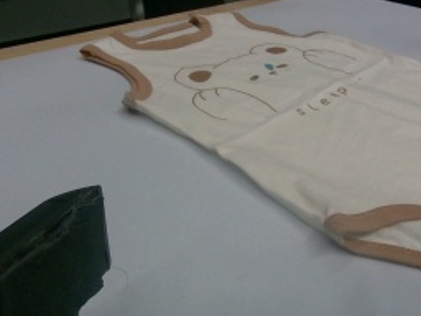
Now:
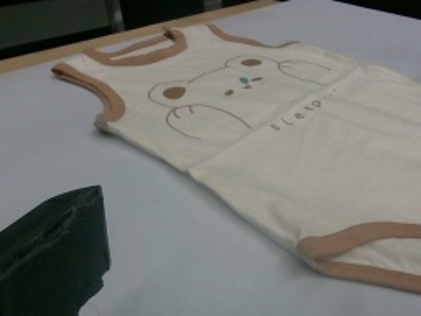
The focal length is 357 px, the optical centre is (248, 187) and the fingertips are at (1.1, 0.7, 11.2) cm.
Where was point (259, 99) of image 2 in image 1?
[284, 85]
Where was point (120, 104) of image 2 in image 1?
[147, 85]
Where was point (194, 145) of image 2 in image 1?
[220, 126]
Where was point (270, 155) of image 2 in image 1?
[296, 138]
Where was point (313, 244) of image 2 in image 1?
[341, 222]
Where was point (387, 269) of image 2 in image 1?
[415, 250]
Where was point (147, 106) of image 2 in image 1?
[173, 87]
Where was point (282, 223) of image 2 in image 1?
[309, 200]
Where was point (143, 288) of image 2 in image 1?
[157, 274]
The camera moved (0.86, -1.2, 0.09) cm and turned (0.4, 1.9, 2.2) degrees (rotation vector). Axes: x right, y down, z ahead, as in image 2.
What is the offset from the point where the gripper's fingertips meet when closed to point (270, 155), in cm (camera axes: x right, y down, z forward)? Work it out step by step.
In image 1: (296, 138)
Lens distortion: small
Without the rotation = (296, 138) rotated by (-0.4, -1.9, -2.2) degrees = (282, 139)
Shift in y = 139 − 155 = -16 px
Pixels from centre = 139 − 187 = -48 px
Depth = (focal length × move down − pixels from centre × move ahead) ÷ shift = (357 × (-1.2) − (-48) × 0.09) ÷ (-16) = (-428.4 − (-4.32)) ÷ (-16) = -424.08 ÷ (-16) = 26.5 cm
Right of the camera = (x − centre x) × depth ÷ focal length = (270 − 248) × 26.5 ÷ 357 = 1.6 cm
Down from the camera = (y − centre y) × depth ÷ focal length = (155 − 187) × 26.5 ÷ 357 = -2.4 cm
From the fingertips = (right, down, depth) − fingertips = (1.6, -2.4, 26.5) − (1.1, 0.7, 11.2) = (0.5, -3.1, 15.3) cm
Between the fingers? no
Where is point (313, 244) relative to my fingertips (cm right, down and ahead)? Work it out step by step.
In image 1: (341, 222)
Lens distortion: small
Without the rotation = (341, 222) rotated by (-0.4, -1.9, -2.2) degrees = (330, 221)
Shift in y = 221 − 244 = -23 px
Pixels from centre = 221 − 187 = 34 px
Depth = (focal length × move down − pixels from centre × move ahead) ÷ shift = (357 × (-1.2) − 34 × 0.09) ÷ (-23) = (-428.4 − 3.06) ÷ (-23) = -431.46 ÷ (-23) = 18.8 cm
Right of the camera = (x − centre x) × depth ÷ focal length = (313 − 248) × 18.8 ÷ 357 = 3.4 cm
Down from the camera = (y − centre y) × depth ÷ focal length = (244 − 187) × 18.8 ÷ 357 = 3.0 cm
From the fingertips = (right, down, depth) − fingertips = (3.4, 3.0, 18.8) − (1.1, 0.7, 11.2) = (2.3, 2.3, 7.6) cm
Between the fingers? no
